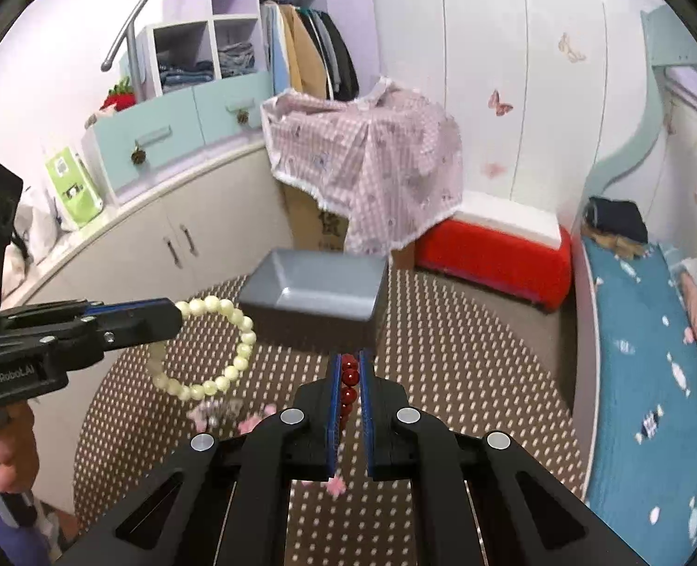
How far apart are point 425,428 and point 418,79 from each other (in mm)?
1551

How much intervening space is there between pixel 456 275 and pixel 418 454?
1.402 meters

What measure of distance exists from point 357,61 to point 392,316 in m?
1.448

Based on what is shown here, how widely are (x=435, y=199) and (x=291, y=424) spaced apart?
4.026 ft

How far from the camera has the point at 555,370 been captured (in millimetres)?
941

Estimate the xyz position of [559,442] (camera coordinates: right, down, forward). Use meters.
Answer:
(0.199, 0.148, 0.184)

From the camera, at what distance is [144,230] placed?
2.255 ft

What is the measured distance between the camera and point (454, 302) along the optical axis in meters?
0.343

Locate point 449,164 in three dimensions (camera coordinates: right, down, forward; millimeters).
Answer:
(449, -531, 1154)

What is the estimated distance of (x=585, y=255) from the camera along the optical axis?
88.1 centimetres

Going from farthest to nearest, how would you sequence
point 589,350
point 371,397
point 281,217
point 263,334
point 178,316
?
point 281,217 > point 589,350 > point 263,334 > point 178,316 > point 371,397

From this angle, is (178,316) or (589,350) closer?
(178,316)

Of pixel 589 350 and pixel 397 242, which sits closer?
pixel 589 350

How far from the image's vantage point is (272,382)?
0.277 m

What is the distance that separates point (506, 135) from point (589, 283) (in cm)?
79.5

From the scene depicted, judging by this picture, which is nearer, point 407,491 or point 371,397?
point 371,397

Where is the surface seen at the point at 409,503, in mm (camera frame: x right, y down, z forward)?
(49, 173, 175)

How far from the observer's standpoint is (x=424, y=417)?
0.251 feet

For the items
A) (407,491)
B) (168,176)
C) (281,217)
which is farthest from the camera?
(281,217)

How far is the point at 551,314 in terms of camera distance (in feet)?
3.850

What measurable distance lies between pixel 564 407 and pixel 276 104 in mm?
1139

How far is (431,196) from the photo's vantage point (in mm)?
1133

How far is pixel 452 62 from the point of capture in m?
1.010
